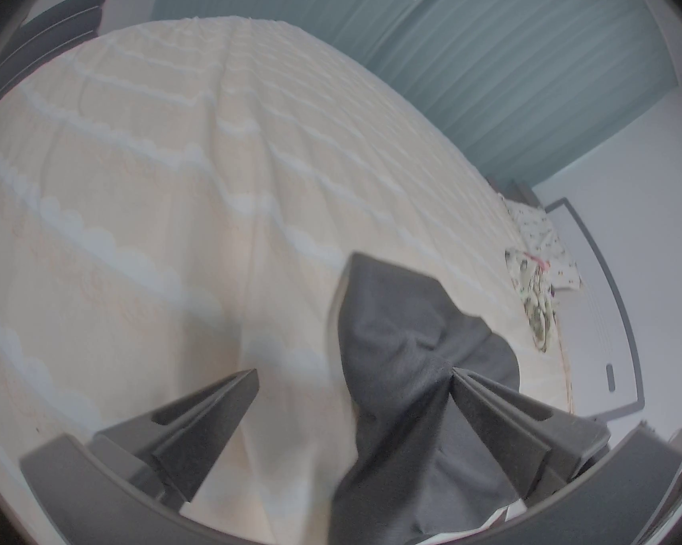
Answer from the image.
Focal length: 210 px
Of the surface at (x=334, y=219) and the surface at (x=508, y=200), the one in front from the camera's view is the surface at (x=334, y=219).
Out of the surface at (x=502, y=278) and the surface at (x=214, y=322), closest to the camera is the surface at (x=214, y=322).
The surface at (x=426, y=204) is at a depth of thirty centimetres.
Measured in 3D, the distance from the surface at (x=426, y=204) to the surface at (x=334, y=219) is twenty centimetres.
